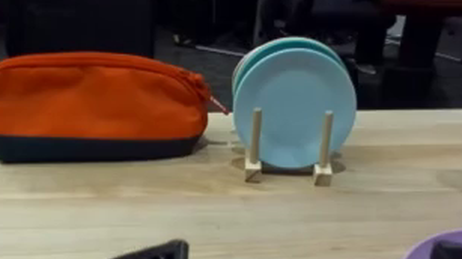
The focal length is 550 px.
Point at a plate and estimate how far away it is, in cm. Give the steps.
Location: (297, 83)
Opposite edges: (234, 109), (355, 109)
Apparent size = 355 − 234 = 121 px
Actual size ≈ 11.4 cm
Distance from the camera = focal length × actual size / apparent size = 550 × 11.4 / 121 = 51.8 cm
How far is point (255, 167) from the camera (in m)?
0.531
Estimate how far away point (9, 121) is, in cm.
55.5
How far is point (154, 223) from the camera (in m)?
0.488
